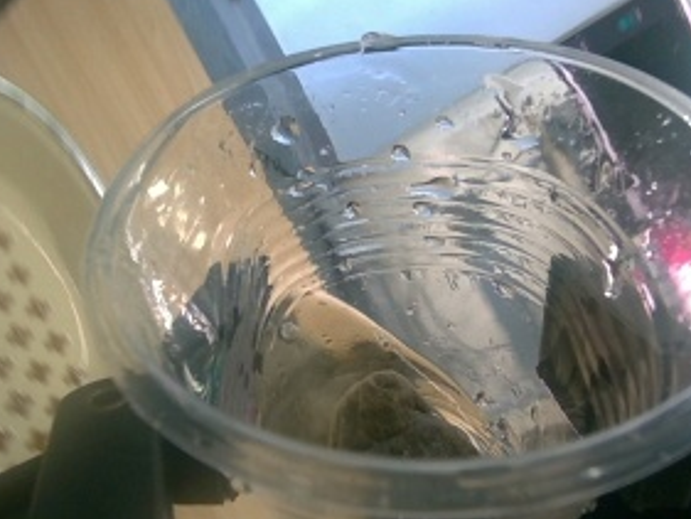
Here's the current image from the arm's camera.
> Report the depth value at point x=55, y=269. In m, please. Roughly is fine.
0.19 meters
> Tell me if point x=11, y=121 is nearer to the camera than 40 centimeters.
yes
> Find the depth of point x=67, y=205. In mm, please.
191 millimeters
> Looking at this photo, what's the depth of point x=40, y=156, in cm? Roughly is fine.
19 centimeters
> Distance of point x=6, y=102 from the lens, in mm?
178 millimeters
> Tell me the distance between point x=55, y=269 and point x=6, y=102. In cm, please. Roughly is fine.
6 centimeters
